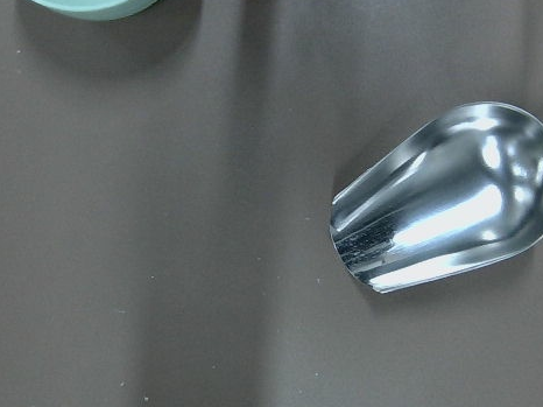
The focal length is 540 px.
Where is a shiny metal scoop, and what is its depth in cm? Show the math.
Location: (467, 194)
Edges: (483, 103), (530, 246)
Span in the image = √((530 - 483)² + (246 - 103)²) = 151 px
Real span ≈ 9.2 cm
Depth = focal length × real span / span in the image = 540 × 9.2 / 151 = 32.9 cm
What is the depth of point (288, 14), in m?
0.379
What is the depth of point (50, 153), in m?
0.381
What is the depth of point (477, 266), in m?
0.339
